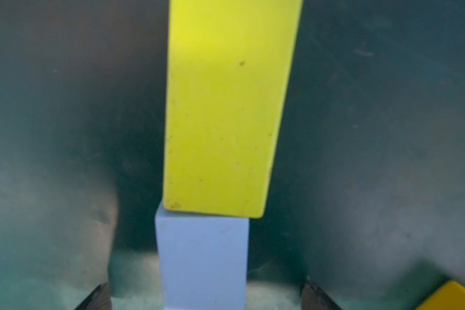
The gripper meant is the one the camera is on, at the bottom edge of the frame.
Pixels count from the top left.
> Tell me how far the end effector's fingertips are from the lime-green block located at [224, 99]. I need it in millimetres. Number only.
77
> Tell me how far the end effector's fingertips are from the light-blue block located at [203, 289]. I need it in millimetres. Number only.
23
